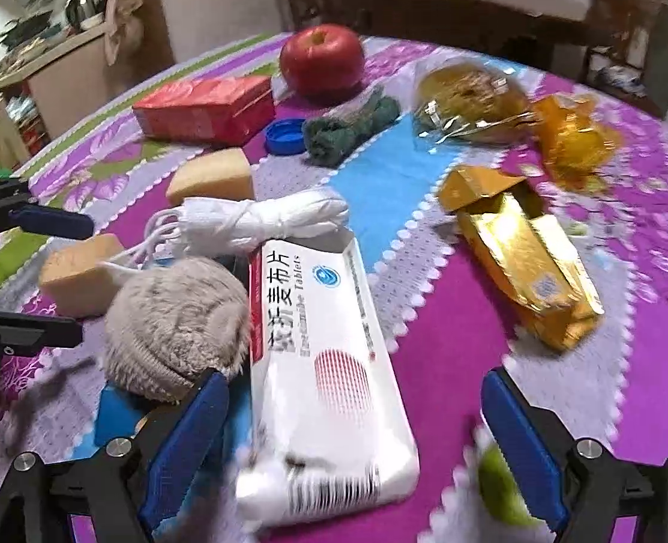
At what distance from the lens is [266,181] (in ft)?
0.783

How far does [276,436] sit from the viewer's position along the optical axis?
4.05 inches

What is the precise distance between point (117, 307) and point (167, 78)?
48.4 cm

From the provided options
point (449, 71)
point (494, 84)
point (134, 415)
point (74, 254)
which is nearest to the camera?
point (134, 415)

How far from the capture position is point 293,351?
0.417 feet

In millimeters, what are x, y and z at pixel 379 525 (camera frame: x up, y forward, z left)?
(-87, 104, -14)

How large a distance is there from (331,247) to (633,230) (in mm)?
198

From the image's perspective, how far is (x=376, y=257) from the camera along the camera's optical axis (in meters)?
0.185

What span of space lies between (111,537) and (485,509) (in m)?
0.116

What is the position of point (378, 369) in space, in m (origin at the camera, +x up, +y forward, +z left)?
(-0.035, 0.128, -0.016)

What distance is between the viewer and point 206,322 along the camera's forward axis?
0.379ft

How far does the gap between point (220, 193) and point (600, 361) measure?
20.3cm

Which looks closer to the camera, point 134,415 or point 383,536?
point 383,536

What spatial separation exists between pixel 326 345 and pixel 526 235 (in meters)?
0.097

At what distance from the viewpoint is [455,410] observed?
0.426ft

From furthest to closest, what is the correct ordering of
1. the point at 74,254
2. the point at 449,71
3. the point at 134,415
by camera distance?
the point at 449,71 → the point at 74,254 → the point at 134,415

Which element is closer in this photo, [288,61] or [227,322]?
[227,322]

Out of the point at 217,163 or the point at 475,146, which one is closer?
the point at 217,163

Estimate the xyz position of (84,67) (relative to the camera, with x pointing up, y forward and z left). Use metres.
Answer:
(0.873, 1.146, 1.093)

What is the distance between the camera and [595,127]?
0.197m

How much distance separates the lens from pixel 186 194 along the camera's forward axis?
17.9 cm

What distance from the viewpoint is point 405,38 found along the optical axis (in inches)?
40.57

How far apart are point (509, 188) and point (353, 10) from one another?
3.756ft
